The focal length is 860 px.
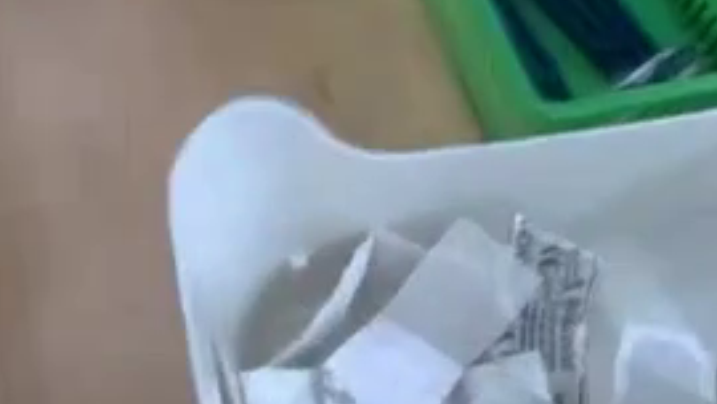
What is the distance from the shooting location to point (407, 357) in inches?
8.67

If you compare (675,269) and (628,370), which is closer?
(628,370)

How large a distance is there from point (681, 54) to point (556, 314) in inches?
4.23

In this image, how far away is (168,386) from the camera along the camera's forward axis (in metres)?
0.234

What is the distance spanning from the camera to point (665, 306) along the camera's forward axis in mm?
246

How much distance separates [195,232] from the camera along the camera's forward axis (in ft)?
0.551

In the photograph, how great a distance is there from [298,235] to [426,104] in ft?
0.295

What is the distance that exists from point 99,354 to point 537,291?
0.119 metres

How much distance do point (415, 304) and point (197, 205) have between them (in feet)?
0.250

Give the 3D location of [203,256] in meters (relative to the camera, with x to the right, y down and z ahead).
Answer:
(-0.027, 0.010, 0.167)

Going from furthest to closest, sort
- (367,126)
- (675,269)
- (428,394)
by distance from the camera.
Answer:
(367,126)
(675,269)
(428,394)

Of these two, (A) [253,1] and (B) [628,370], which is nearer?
(B) [628,370]

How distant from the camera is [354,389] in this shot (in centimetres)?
21.3

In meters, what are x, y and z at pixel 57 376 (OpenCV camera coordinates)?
(-0.075, 0.045, 0.235)

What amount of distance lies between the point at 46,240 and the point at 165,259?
3.1 centimetres

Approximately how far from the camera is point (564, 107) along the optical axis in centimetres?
21.7

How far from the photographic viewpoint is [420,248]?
0.763 feet

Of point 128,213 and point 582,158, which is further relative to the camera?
point 128,213

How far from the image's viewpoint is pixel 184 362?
23.7cm

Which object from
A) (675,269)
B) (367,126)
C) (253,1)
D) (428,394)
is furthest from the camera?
(253,1)

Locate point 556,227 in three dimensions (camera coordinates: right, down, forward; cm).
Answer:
(5.9, 0.7, 25.1)

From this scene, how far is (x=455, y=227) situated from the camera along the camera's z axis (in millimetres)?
223

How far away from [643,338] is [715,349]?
0.029 m
